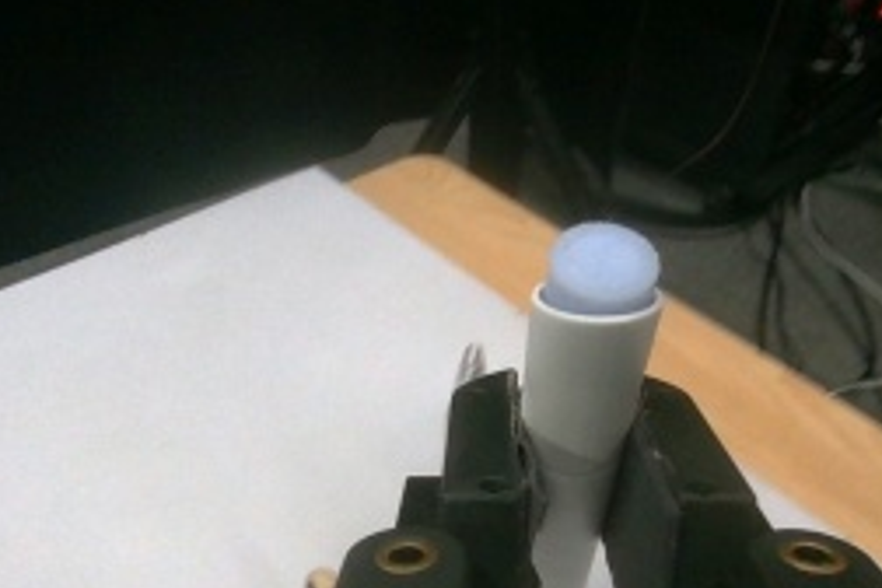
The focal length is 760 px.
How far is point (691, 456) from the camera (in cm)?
8.2
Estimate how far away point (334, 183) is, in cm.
50.1
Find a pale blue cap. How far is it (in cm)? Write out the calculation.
Pixel: (607, 260)
Edges: (552, 260), (655, 281)
Size in the image = √((655 - 552)² + (281 - 260)²) = 105 px
Real size ≈ 1.1 cm
Depth = focal length · real size / size in the image = 760 · 1.1 / 105 = 8.0 cm
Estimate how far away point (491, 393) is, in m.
0.102
